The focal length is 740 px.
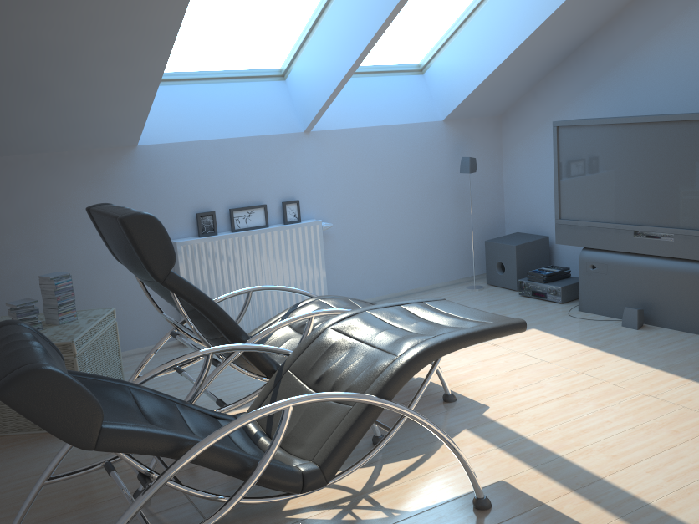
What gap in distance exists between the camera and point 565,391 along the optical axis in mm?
4124

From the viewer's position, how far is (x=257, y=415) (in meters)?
2.42

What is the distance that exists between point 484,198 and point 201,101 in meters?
2.79

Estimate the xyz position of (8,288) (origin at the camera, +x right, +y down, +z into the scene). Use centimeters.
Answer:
(-227, 18, 495)

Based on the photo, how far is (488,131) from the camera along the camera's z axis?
22.5 feet

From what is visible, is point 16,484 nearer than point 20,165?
Yes

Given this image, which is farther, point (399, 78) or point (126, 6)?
point (399, 78)

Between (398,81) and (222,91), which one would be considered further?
(398,81)

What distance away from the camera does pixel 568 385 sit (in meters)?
4.21

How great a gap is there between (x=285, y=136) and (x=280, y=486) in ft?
12.2

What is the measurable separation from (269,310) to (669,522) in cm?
358

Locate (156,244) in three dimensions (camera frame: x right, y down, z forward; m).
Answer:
(-0.83, -0.08, 3.20)

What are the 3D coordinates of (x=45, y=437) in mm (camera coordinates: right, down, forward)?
(-1650, 953, 4043)

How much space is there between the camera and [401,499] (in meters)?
3.10

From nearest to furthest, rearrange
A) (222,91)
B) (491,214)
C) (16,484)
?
1. (16,484)
2. (222,91)
3. (491,214)

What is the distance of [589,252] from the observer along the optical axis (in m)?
5.56

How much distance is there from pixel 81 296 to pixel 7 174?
0.95 m

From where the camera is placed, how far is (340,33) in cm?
518

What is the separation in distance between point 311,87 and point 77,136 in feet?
5.81

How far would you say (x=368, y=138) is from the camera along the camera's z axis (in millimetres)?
6209

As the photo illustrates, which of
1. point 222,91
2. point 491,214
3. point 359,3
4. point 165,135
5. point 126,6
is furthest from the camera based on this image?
point 491,214

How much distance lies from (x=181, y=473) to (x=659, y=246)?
11.5 ft

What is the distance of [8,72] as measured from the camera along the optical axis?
4.01m
